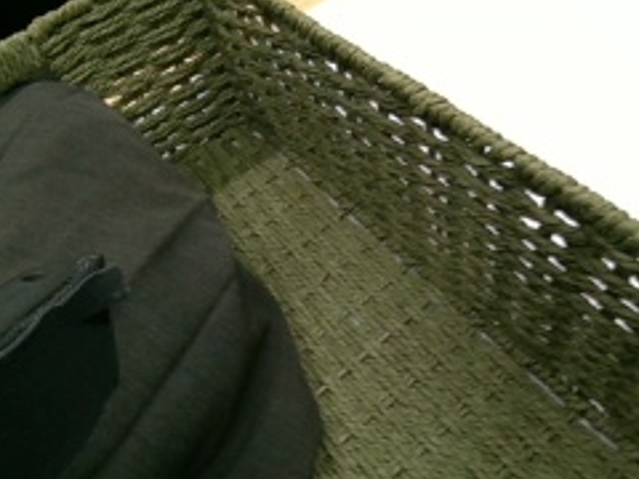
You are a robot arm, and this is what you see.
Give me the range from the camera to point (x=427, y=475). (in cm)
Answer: That's 22.3 centimetres.
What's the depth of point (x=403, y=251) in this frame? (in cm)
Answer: 28.6 centimetres.
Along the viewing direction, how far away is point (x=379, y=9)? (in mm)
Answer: About 438 millimetres.
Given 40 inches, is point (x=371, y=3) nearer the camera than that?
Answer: yep
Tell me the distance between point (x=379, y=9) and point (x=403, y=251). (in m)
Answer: Close to 0.234 metres.
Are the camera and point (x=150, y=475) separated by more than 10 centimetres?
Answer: yep
